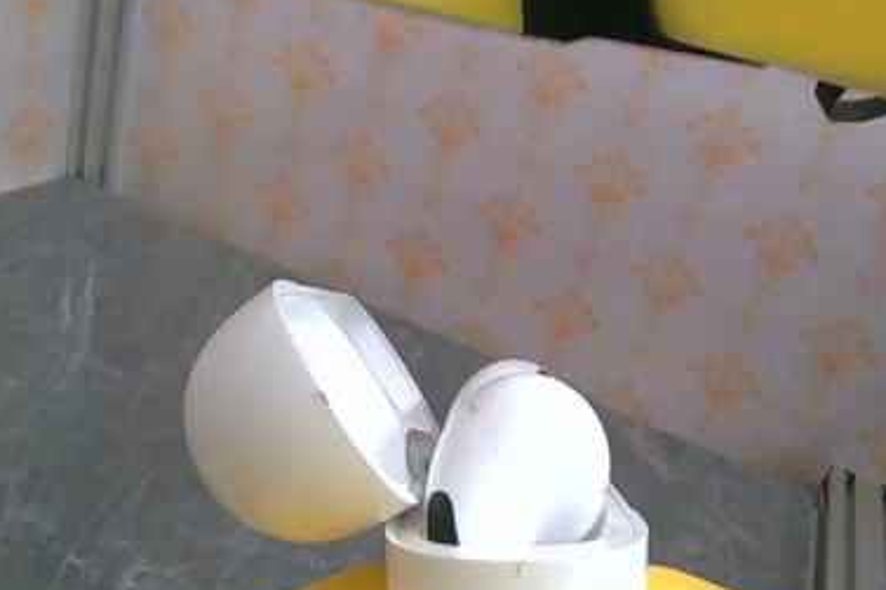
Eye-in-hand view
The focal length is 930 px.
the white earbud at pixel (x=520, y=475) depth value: 7.2 centimeters
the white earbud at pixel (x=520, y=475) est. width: 1.4 centimeters
